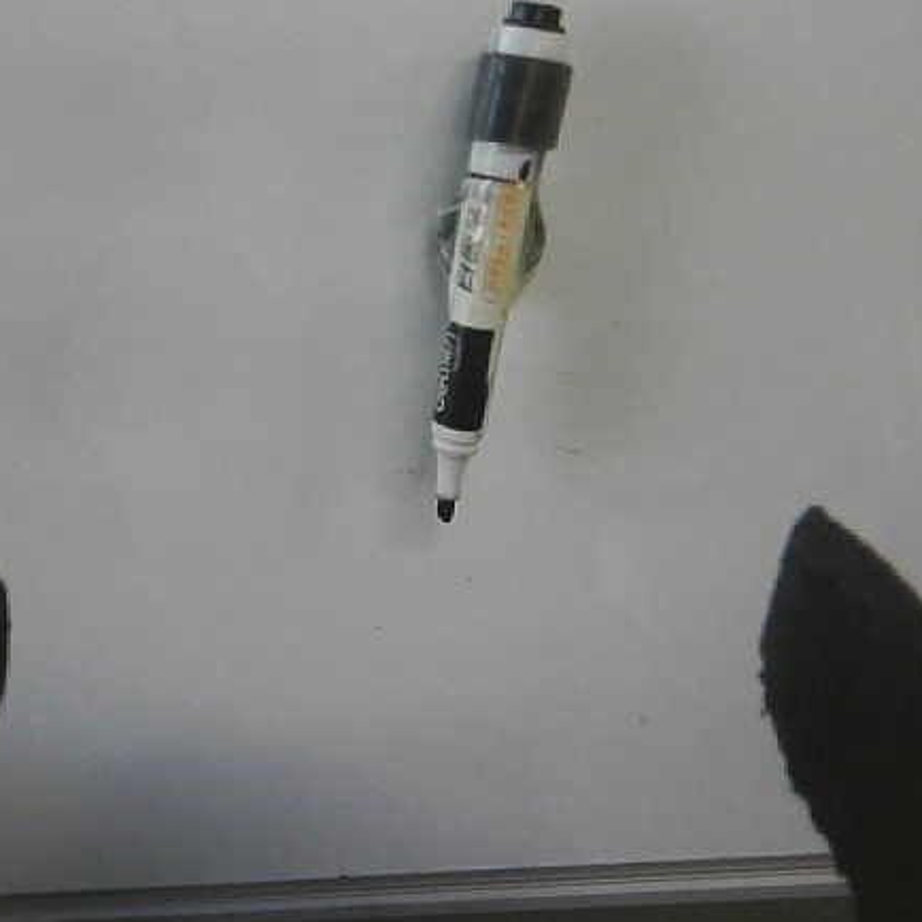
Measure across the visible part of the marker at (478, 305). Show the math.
True size ≈ 14.1 cm
Edges: (443, 519), (529, 3)
Apparent size = √((529 - 443)² + (519 - 3)²) = 523 px
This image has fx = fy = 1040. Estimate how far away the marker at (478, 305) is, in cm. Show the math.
Distance from the camera = focal length · true size / apparent size = 1040 · 14.1 / 523 = 28.0 cm
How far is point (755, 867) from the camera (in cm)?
36.3
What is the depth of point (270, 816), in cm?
36.6
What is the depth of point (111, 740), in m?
0.36
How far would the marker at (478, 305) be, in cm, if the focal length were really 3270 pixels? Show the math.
Distance from the camera = focal length · true size / apparent size = 3270 · 14.1 / 523 = 88.2 cm
